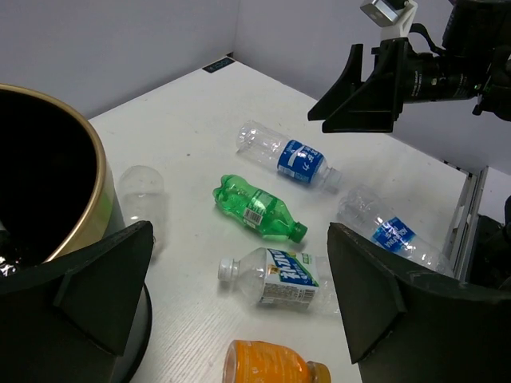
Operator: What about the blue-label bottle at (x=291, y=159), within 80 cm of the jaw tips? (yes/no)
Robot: yes
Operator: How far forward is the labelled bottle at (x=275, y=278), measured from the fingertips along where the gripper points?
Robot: Roughly 8.8 cm ahead of the tips.
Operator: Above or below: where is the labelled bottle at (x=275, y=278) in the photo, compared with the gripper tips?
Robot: In the photo, the labelled bottle at (x=275, y=278) is below the gripper tips.
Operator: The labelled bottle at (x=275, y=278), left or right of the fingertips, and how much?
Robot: It's 3.8 cm to the right.
